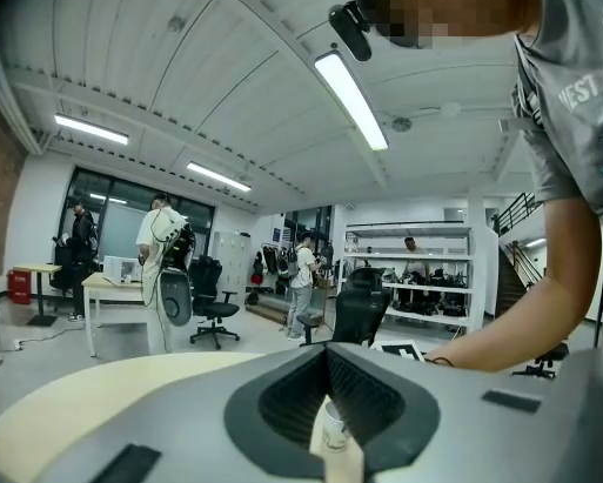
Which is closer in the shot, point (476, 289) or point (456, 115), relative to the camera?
point (456, 115)

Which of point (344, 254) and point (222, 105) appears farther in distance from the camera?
point (344, 254)

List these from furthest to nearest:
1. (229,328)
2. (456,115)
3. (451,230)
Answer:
1. (229,328)
2. (451,230)
3. (456,115)

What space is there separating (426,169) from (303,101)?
226.5cm

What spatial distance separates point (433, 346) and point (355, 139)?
3.104 metres

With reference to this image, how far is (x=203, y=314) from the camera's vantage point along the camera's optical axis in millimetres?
2125

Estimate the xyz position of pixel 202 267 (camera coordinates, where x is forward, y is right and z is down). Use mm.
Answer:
(2425, -1430, 351)

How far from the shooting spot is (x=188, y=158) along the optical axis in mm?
3025

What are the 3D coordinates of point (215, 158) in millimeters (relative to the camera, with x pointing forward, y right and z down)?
(2726, -1425, -1376)

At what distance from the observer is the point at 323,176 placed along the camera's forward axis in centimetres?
343.7

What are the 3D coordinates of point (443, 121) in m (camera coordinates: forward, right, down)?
(1.524, 1.634, -1.502)

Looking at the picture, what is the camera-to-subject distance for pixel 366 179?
325.7 centimetres

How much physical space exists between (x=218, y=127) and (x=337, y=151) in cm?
180.0

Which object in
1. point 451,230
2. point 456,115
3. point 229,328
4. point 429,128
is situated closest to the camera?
point 456,115

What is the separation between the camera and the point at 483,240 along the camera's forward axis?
1857 mm

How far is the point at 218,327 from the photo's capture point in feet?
8.223

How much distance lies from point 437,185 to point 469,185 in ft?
1.861

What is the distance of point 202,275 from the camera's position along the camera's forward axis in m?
2.385

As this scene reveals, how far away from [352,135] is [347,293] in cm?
192.5

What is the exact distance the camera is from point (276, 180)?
3773 millimetres

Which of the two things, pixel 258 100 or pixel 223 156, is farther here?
pixel 223 156

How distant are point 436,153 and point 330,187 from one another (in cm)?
221.4

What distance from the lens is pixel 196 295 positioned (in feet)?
6.919
